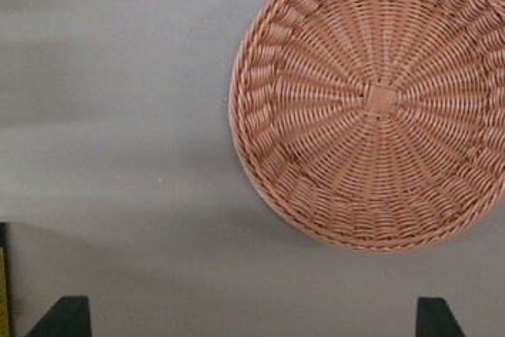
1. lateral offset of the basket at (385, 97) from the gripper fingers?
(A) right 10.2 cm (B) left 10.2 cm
A
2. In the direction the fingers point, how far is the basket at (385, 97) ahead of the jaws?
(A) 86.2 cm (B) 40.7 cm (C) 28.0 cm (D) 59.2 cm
B
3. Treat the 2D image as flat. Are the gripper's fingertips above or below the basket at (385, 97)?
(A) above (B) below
B
